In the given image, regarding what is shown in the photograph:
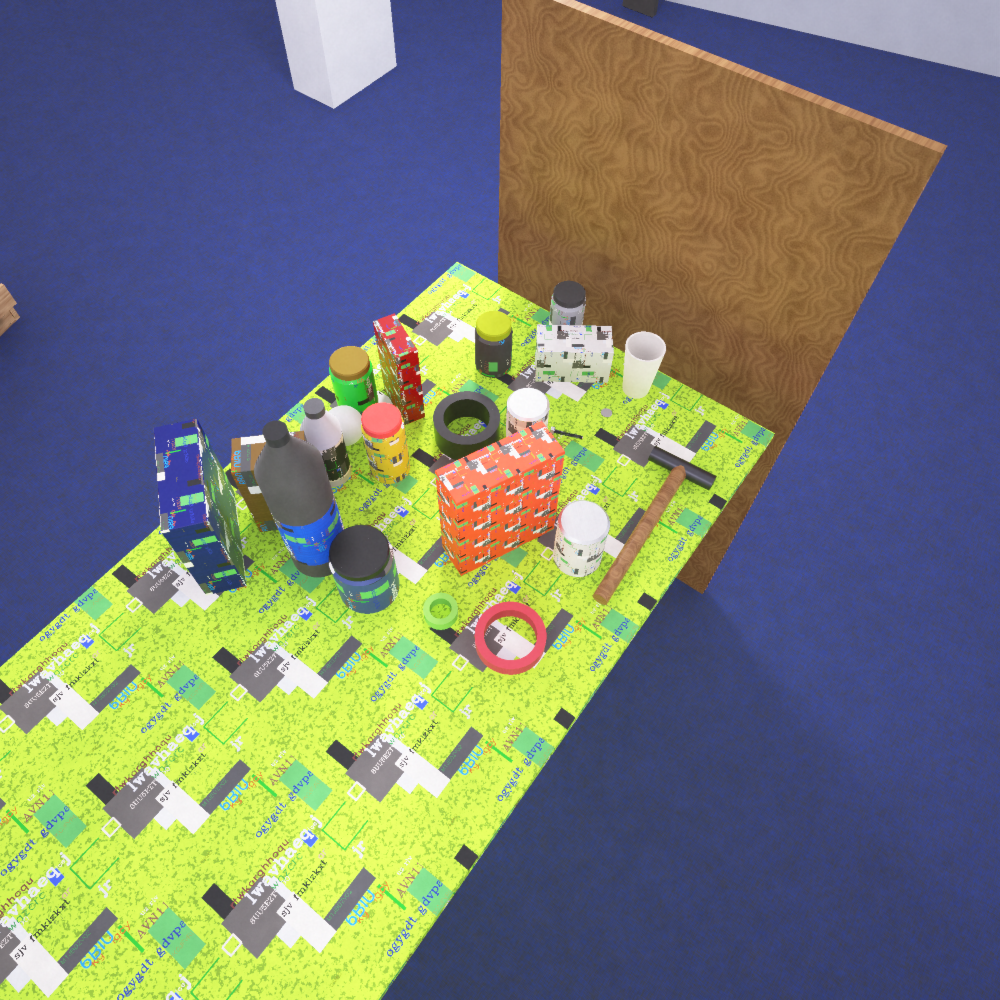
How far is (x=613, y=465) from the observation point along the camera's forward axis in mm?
1314

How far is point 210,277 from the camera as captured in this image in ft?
9.155

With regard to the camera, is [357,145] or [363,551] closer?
[363,551]

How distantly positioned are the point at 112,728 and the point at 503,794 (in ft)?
1.756

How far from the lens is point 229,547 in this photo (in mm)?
1125

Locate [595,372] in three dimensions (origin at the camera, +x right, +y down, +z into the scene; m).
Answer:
(0.166, -0.221, 1.383)

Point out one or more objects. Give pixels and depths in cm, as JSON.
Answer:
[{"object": "jar", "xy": [364, 569], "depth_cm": 107.4}]

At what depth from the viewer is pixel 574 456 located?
4.338ft

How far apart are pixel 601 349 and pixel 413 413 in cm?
33.5

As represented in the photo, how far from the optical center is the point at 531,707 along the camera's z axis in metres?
1.100

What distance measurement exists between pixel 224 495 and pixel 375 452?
231 millimetres

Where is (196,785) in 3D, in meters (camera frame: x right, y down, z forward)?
(-0.396, 0.373, 1.039)

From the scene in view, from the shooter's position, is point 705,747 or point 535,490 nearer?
point 535,490

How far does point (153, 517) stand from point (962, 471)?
2394mm

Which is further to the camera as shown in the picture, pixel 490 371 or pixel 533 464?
pixel 490 371

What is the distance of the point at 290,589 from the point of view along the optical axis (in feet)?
3.898

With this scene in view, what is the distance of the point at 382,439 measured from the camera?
46.65 inches

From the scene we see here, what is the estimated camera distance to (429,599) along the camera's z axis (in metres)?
1.162
